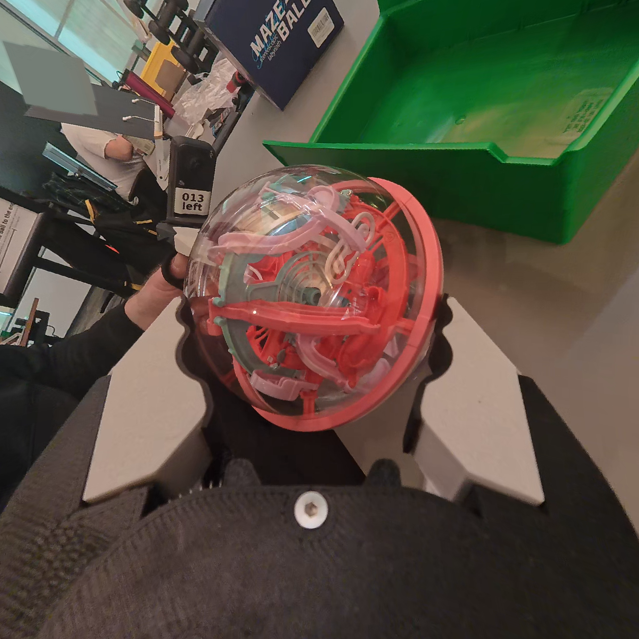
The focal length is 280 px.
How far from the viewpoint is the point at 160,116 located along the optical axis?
946 mm

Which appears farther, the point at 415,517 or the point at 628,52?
the point at 628,52

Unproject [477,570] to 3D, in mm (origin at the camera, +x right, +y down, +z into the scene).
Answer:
(24, 38, 44)

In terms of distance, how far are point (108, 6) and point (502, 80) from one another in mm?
5456

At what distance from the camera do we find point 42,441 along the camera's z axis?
27.1cm

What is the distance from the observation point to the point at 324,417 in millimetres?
141

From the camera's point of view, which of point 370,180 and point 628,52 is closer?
point 370,180

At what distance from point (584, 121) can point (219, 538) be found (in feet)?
1.02

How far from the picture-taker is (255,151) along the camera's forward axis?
1.823ft

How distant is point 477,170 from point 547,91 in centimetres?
15.6

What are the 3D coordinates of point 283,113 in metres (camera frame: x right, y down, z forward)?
(-0.068, -0.391, 0.524)

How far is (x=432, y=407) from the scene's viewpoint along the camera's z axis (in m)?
0.07

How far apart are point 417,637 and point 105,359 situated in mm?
425

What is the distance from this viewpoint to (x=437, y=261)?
0.421ft

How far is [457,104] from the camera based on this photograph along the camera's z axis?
274 mm

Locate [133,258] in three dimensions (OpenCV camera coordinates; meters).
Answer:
(-0.701, -0.231, 1.042)

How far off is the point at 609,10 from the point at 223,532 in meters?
0.39

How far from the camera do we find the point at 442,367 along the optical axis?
0.10 m

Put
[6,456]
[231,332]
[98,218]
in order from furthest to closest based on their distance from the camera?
[98,218]
[6,456]
[231,332]

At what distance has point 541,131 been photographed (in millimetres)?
216

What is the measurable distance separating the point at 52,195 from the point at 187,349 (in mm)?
2688

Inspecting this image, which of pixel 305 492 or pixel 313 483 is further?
pixel 313 483

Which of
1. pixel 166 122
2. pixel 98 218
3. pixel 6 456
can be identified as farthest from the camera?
pixel 166 122
